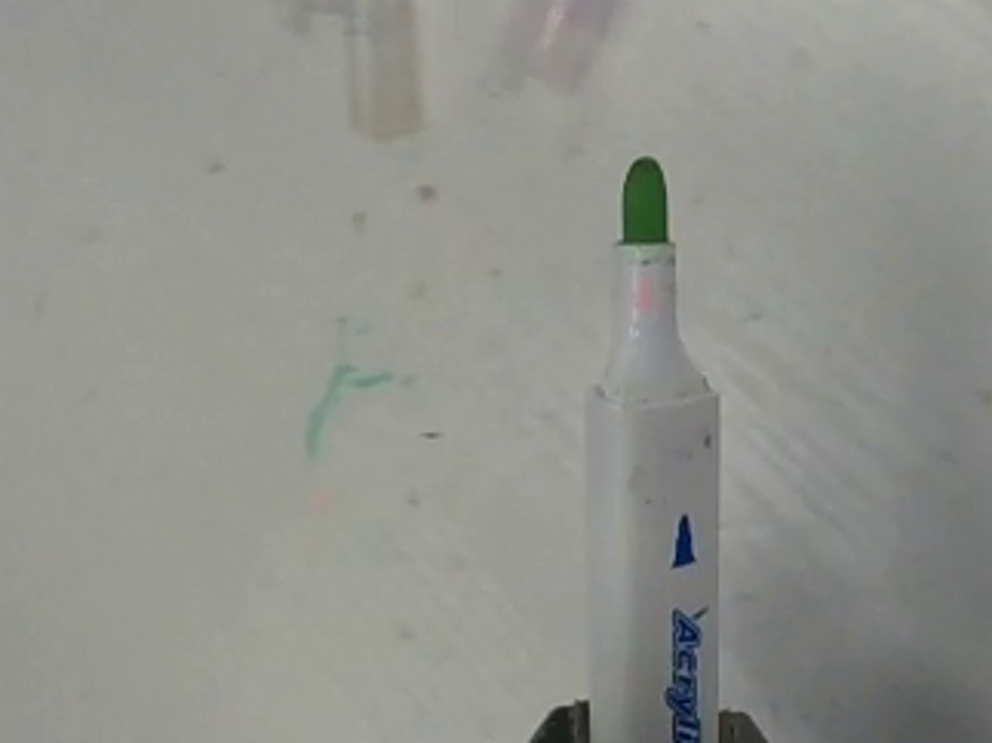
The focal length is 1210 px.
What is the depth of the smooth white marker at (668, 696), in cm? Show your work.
Actual size ≈ 1.2 cm
Endpoints: (591, 696), (714, 696)
Size in pixels = 714 − 591 = 123 px
Distance = focal length × actual size ÷ size in pixels = 1210 × 1.2 ÷ 123 = 11.8 cm
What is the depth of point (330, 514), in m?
0.22
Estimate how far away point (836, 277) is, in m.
0.17
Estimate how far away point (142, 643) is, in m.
0.24
